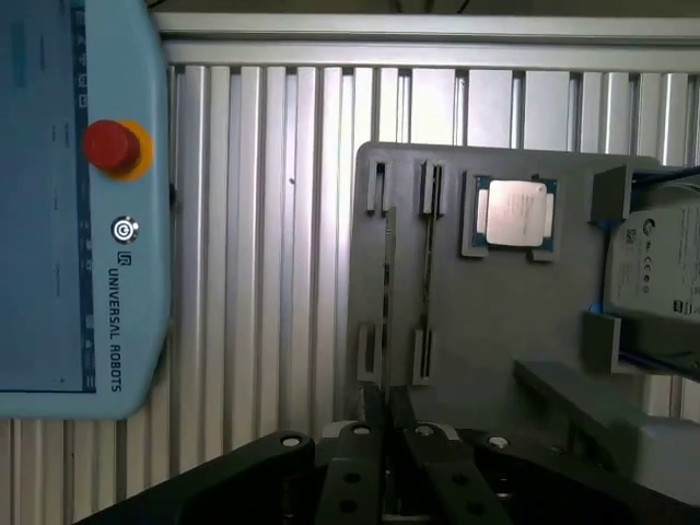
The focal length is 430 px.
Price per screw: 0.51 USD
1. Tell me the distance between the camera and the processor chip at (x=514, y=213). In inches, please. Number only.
11
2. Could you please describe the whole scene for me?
A robot's dark gripper reaches over a grey fixture holding computer parts, including a square processor, thin upright boards and a drive-like device at the right. The fixture sits on a ridged metal surface. A light blue Universal Robots control pendant with a red button lies on the left.
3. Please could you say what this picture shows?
It shows a robot gripper working over a grey holder of computer components on a ridged metal table, beside a robot control pendant.
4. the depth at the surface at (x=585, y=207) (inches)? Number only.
11
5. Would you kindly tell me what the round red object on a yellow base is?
It is an emergency stop button.
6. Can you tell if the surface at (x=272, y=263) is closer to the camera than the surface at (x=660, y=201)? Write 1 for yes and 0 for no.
0
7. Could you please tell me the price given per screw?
0.51 USD
